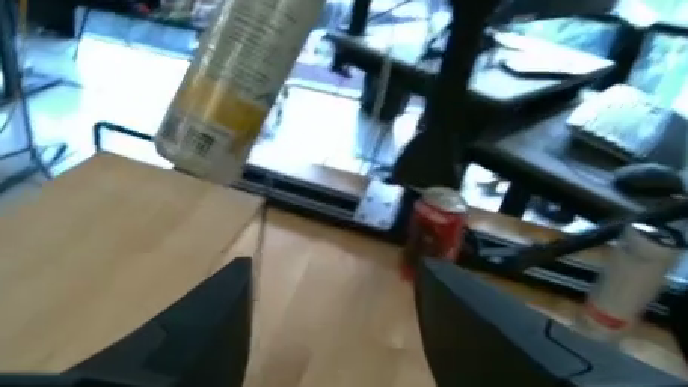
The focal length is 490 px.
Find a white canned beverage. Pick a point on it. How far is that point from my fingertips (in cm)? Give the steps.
Where the fingertips would meet: pixel (333, 277), depth: about 11.0 cm
White canned beverage: pixel (261, 23), depth: about 26.2 cm
Ahead = object depth - fingertip depth = 26.2 - 11.0 = 15.2 cm
Right of the fingertips: about -2.4 cm
Down from the fingertips: about -11.0 cm
Straight-line distance = sqrt(ahead^2 + right^2 + down^2) = sqrt(15.2^2 + (-2.4)^2 + (-11.0)^2) = 18.9 cm
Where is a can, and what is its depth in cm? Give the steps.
Location: (439, 216)
Opposite edges: (409, 228), (462, 242)
Apparent size = sqrt((462 - 409)^2 + (242 - 228)^2) = 55 px
Physical size: about 6.4 cm
Distance = focal length * physical size / apparent size = 490 * 6.4 / 55 = 57.0 cm
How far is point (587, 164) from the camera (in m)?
0.86
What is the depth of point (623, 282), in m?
0.54
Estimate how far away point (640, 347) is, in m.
0.59
